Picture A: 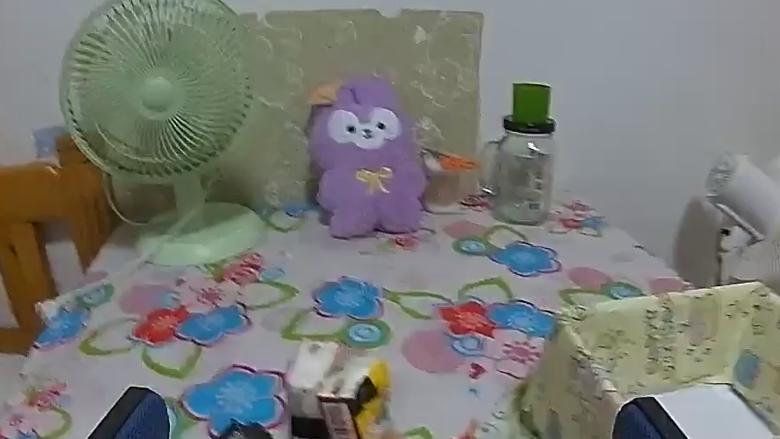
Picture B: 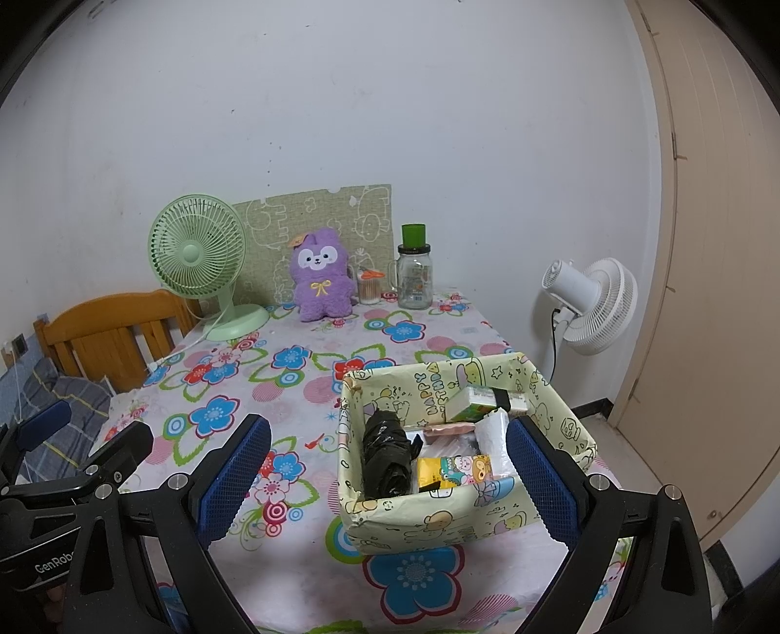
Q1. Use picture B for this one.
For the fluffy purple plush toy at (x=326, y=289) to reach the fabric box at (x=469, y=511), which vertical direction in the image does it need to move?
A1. Down

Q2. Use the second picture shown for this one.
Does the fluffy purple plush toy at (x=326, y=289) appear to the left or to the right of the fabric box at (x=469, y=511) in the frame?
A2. Left

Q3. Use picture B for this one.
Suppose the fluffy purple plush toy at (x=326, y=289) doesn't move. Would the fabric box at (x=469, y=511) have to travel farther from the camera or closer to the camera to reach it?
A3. Farther

